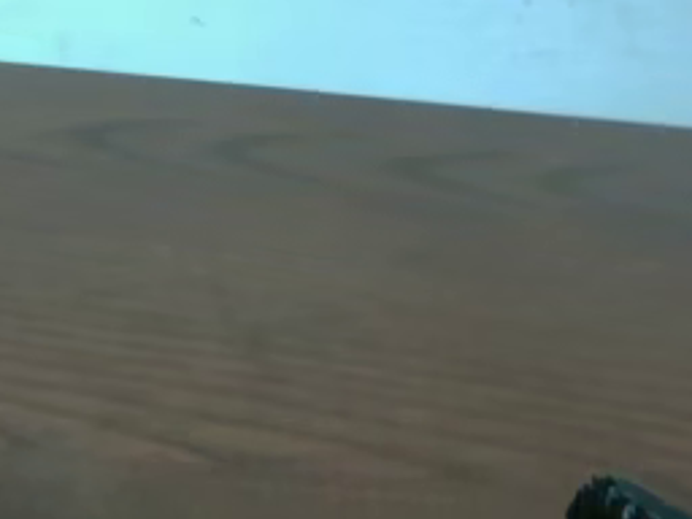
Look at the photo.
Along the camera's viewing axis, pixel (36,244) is 41 cm out.
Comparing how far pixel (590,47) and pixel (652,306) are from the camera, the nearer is pixel (652,306).
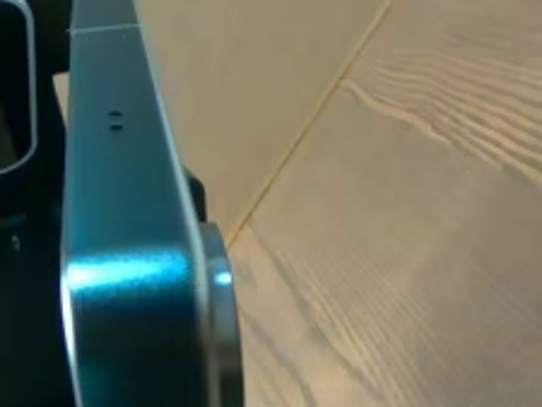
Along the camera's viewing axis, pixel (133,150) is 7 cm out.
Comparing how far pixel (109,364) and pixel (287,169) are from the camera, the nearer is pixel (109,364).
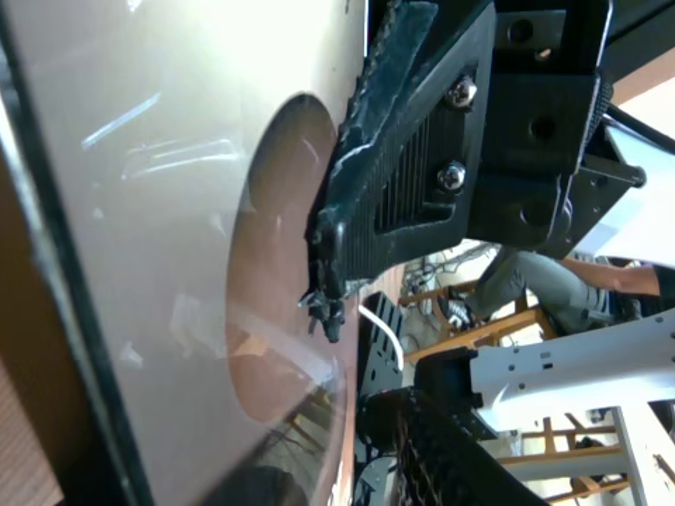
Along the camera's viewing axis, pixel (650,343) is 35 cm out.
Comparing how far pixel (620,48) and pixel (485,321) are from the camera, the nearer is pixel (620,48).
